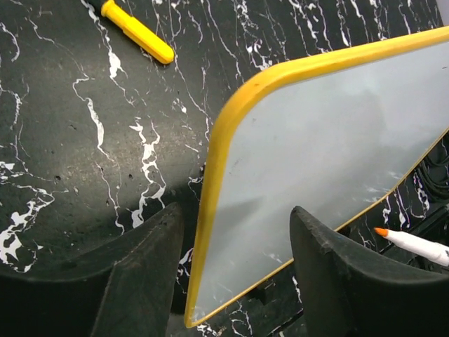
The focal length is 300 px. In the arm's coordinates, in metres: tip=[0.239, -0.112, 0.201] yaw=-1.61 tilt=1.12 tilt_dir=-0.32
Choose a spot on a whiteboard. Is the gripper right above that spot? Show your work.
Whiteboard: at (331, 137)
Spot straight below the gripper: (235, 207)
Offset right in the image ≈ 0.043 m
Offset up in the image ≈ 0.036 m
Image right, in the arm's axes = (cos(yaw), sin(yaw)) = (cos(-1.61), sin(-1.61)) = (-0.039, -0.999)
Image up, in the arm's axes = (-sin(yaw), cos(yaw)) = (0.999, -0.039)
Move = offset right × image right + offset up × image up = 0.043 × (-0.039, -0.999) + 0.036 × (0.999, -0.039) = (0.034, -0.044) m
Goal = tip + move = (0.239, -0.112) + (0.034, -0.044) = (0.273, -0.156) m
Distance to move = √(0.034² + (-0.044)²) = 0.056 m
Lined up (within 0.02 m)? 0.056 ≥ 0.02, so no
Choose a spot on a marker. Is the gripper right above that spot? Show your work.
Marker: at (440, 254)
Spot straight below the gripper: (235, 207)
Offset right in the image ≈ 0.091 m
Offset up in the image ≈ -0.023 m
Image right, in the arm's axes = (cos(yaw), sin(yaw)) = (cos(-1.61), sin(-1.61)) = (-0.039, -0.999)
Image up, in the arm's axes = (-sin(yaw), cos(yaw)) = (0.999, -0.039)
Move = offset right × image right + offset up × image up = 0.091 × (-0.039, -0.999) + (-0.023) × (0.999, -0.039) = (-0.027, -0.090) m
Goal = tip + move = (0.239, -0.112) + (-0.027, -0.090) = (0.212, -0.202) m
Distance to move = √((-0.027)² + (-0.090)²) = 0.094 m
Lined up (within 0.02 m)? 0.094 ≥ 0.02, so no
